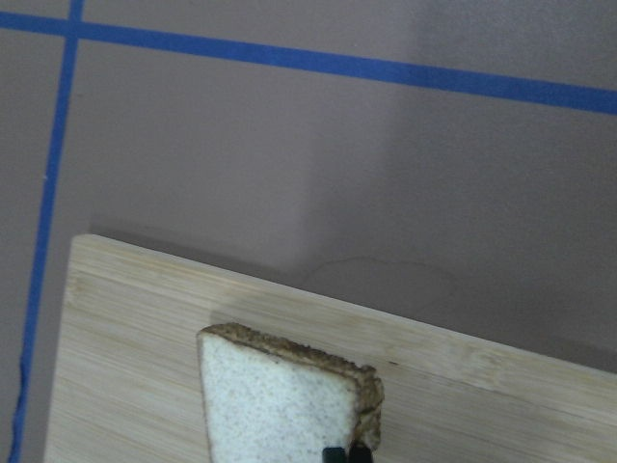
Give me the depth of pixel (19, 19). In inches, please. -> 11.2
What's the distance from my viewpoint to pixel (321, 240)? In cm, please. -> 23.5
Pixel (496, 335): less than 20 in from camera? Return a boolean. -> True
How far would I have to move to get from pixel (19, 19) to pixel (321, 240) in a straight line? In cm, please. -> 24.4
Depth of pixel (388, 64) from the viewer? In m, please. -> 0.222
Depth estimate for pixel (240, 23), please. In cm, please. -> 24.3
